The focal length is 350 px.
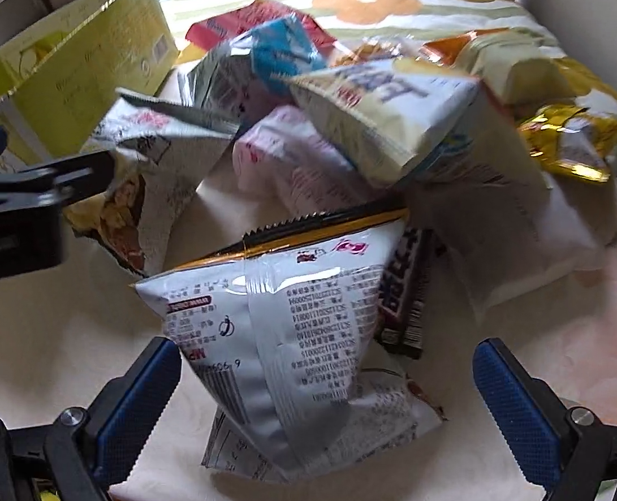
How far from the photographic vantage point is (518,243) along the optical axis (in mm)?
146

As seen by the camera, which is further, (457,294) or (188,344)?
(457,294)

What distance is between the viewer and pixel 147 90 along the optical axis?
30.3 cm

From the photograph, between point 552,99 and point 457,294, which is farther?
point 552,99

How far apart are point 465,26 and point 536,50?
582mm

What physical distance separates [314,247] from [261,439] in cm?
7.0

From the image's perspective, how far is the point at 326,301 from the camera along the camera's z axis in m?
0.11

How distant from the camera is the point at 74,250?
21.9cm

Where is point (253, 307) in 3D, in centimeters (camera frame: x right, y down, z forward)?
(-1.8, 1.8, 11.0)

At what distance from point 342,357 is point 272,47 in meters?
0.20

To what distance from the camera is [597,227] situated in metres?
0.16

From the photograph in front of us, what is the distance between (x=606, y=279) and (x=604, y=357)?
1.80 inches

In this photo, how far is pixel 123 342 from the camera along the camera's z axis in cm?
17.9

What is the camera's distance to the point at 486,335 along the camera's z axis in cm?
15.0

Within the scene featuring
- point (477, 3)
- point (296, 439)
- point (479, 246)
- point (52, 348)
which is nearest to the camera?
point (296, 439)

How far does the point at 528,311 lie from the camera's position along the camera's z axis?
0.15 metres

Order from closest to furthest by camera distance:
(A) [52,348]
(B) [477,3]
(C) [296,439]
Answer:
1. (C) [296,439]
2. (A) [52,348]
3. (B) [477,3]

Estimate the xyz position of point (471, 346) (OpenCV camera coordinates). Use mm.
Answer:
(78, 47, 150)

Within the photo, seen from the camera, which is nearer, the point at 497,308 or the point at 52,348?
the point at 497,308

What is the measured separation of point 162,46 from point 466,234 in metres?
0.36

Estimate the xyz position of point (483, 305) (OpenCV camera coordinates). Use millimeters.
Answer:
(80, 26, 143)

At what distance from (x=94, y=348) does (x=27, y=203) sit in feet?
0.39

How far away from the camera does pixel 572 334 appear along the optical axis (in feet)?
0.47
